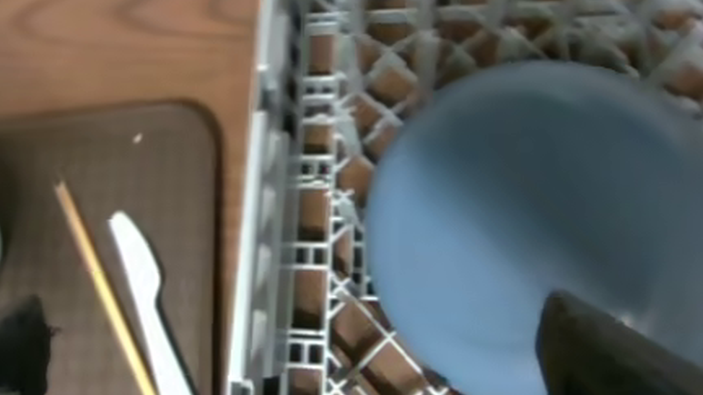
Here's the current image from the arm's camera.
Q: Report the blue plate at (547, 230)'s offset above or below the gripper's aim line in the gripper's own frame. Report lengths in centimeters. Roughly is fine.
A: Down by 7 cm.
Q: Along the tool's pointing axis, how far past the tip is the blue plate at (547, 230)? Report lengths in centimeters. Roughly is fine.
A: 14 cm.
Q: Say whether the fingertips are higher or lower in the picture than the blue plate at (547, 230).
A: Lower.
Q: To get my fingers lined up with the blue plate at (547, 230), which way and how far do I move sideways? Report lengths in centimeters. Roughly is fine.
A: Right by 12 cm.
